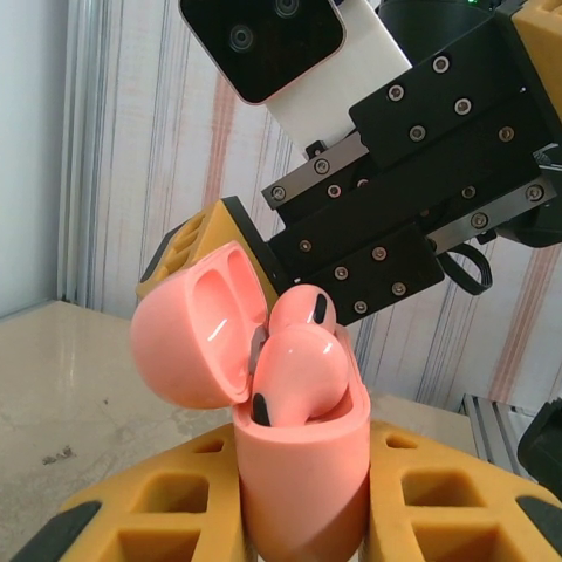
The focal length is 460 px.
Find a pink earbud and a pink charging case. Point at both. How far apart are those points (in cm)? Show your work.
Pink earbud: at (300, 381), depth ≈ 6.6 cm
Pink charging case: at (306, 473), depth ≈ 6.2 cm
Offset in the image plane ≈ 1.2 cm
Depth offset = 6.6 - 6.2 = 0.4 cm
Total distance = sqrt(offset in the image plane^2 + depth offset^2) = sqrt(1.2^2 + 0.4^2) = 1.3 cm
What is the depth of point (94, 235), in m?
0.837
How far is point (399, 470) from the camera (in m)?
0.069
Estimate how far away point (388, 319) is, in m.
0.747
